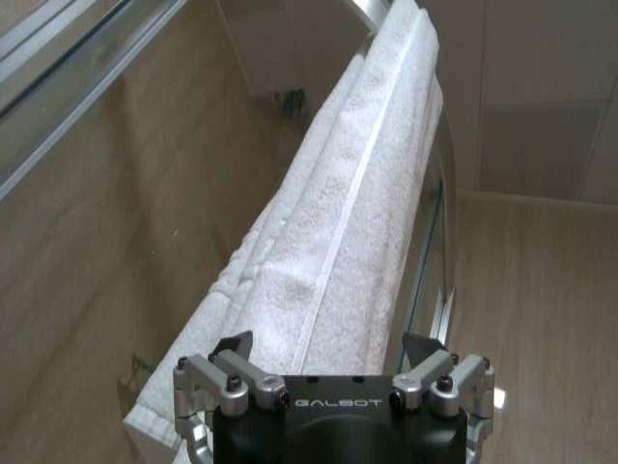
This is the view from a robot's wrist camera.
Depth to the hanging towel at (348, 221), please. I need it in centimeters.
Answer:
32.6
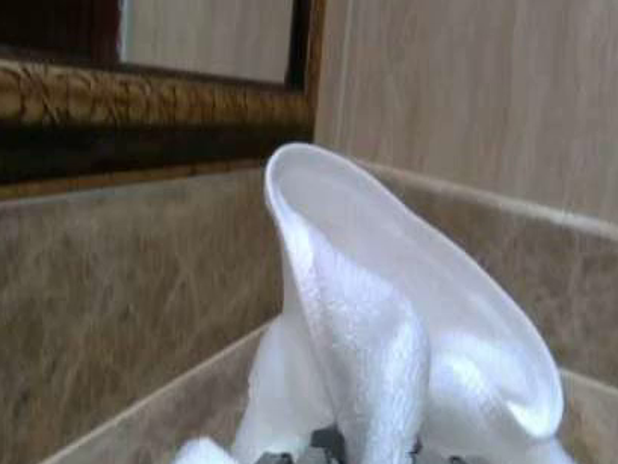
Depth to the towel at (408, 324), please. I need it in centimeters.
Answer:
18.5
